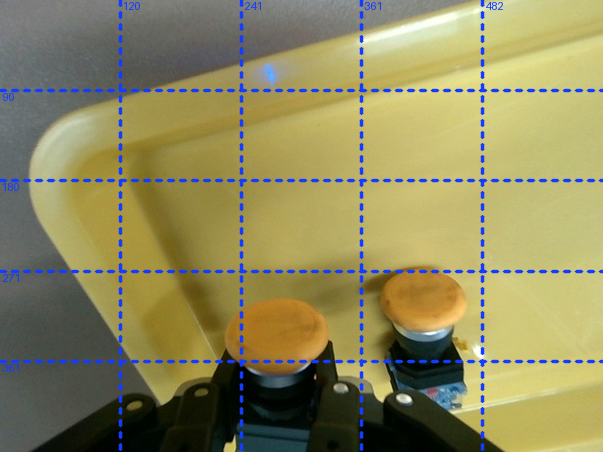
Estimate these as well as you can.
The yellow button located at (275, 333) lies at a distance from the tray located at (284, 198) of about 6 cm.
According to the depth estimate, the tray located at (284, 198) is 17 cm from the camera.
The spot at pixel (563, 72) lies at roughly 15 cm from the camera.
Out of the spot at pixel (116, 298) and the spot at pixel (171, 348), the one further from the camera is the spot at pixel (171, 348).
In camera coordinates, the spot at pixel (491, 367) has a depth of 23 cm.
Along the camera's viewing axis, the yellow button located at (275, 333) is 13 cm out.
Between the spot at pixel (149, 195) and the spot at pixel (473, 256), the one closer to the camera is the spot at pixel (149, 195).
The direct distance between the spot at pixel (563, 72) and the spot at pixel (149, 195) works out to 18 cm.
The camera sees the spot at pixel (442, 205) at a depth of 17 cm.
